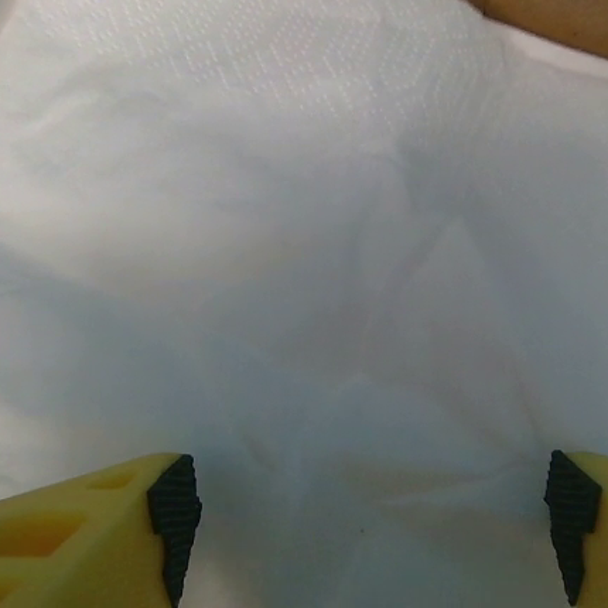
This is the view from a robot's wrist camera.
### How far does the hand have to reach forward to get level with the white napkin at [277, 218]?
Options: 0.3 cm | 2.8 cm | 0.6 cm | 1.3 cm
2.8 cm

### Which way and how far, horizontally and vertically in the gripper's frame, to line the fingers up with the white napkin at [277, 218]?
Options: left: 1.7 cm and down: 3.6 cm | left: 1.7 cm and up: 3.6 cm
left: 1.7 cm and up: 3.6 cm

